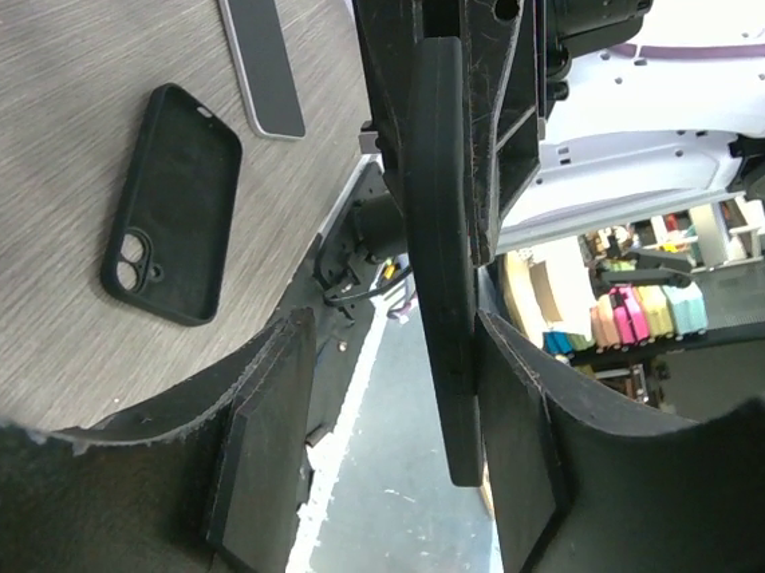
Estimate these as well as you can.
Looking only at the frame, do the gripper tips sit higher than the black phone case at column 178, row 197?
no

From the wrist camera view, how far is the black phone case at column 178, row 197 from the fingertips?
~236 millimeters

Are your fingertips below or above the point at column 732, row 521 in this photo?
above

